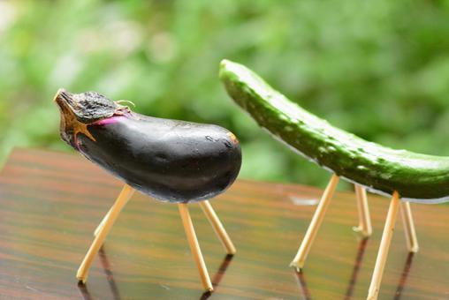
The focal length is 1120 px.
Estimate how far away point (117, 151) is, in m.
0.678
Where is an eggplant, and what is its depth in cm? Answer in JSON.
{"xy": [149, 147], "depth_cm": 67.4}
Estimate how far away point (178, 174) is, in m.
0.672
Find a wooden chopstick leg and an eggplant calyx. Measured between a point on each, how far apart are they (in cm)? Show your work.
Wooden chopstick leg: at (103, 232), depth ≈ 71.5 cm
Eggplant calyx: at (70, 119), depth ≈ 68.8 cm
Gap in the image plane ≈ 7.4 cm
Depth gap = 71.5 − 68.8 = 2.7 cm
Total distance = √(gap in the image plane² + depth gap²) = √(7.4² + 2.7²) = 7.9 cm
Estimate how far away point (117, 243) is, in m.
0.779
